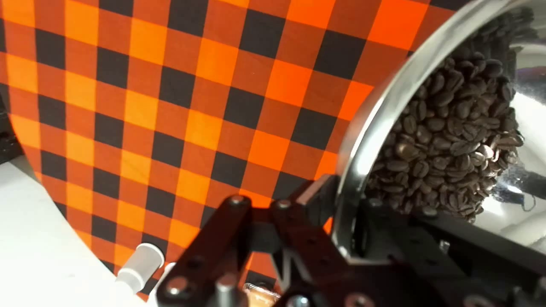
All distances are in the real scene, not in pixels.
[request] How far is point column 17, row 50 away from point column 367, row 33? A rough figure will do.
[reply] 42 centimeters
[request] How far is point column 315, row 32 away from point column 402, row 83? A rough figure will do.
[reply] 21 centimeters
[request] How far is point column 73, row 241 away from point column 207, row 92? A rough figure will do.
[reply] 131 centimeters
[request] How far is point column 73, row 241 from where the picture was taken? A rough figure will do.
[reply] 132 centimeters
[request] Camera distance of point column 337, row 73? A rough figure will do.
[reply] 32 centimeters
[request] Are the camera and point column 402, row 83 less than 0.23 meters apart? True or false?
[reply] true
